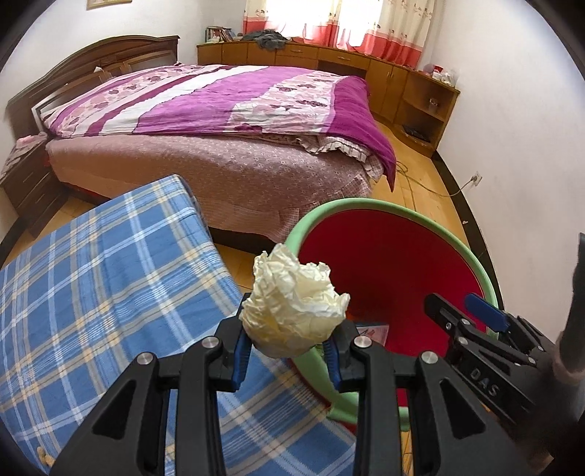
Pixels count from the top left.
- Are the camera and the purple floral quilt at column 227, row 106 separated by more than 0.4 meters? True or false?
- true
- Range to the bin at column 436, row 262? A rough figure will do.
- Close to 26 centimeters.
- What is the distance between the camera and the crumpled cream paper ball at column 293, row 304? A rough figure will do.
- Around 8 centimeters.
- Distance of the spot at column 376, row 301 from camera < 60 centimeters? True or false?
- true
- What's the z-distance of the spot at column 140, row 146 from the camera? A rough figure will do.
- 60 centimeters, roughly.
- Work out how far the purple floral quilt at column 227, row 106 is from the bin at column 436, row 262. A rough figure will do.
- approx 68 centimeters
